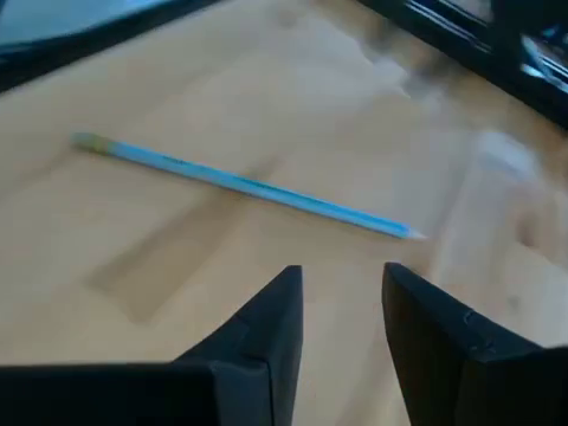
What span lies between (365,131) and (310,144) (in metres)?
0.045

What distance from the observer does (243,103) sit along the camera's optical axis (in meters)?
0.237

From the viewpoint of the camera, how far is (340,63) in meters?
0.295

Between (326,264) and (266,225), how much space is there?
1.35 inches

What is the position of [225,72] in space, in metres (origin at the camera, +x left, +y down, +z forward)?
(0.038, -0.091, 0.250)

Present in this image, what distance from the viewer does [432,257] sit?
20.5cm

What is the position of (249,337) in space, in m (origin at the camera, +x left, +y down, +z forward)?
(0.006, 0.021, 0.065)

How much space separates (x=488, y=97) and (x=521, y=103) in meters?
0.039

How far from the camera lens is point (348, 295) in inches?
7.01

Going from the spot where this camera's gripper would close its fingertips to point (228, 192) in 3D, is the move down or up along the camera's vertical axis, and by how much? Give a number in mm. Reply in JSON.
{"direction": "up", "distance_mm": 29}

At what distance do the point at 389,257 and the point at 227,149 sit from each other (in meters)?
0.104

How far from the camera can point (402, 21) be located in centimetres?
36.3

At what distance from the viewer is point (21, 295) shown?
0.143 metres

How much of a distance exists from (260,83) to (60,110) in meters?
0.117

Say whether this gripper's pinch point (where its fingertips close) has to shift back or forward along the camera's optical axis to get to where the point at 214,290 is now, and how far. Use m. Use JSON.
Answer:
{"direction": "forward", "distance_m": 0.054}

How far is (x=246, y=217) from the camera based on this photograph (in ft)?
0.619

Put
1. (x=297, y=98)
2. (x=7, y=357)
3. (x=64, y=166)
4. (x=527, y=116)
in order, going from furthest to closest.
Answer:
(x=527, y=116) → (x=297, y=98) → (x=64, y=166) → (x=7, y=357)

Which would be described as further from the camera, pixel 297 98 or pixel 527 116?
pixel 527 116

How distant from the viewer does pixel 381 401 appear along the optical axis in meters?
0.153

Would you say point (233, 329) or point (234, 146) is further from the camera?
point (234, 146)

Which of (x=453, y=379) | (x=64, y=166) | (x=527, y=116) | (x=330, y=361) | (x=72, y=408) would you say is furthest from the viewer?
(x=527, y=116)

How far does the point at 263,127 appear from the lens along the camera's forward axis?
0.753 feet

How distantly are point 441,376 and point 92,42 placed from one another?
0.253 metres

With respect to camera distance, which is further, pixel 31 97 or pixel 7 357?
pixel 31 97

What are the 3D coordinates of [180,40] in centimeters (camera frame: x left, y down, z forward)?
(6.8, -11.4, 25.7)

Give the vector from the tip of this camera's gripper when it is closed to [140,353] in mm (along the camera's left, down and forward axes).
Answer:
(68, 32, 33)

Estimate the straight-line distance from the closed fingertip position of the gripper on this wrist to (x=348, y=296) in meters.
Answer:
0.073
